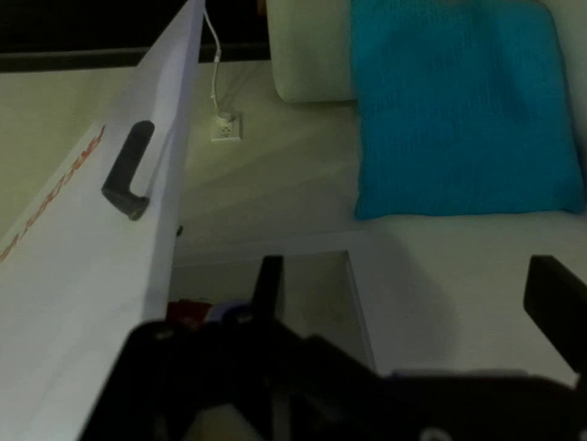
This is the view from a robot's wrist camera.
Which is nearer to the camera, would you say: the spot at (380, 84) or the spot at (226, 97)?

spot at (380, 84)

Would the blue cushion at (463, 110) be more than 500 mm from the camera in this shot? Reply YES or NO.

YES

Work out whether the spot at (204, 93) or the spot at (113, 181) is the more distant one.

spot at (204, 93)

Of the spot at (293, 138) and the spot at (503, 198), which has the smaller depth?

spot at (503, 198)

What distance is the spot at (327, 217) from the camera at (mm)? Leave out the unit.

874

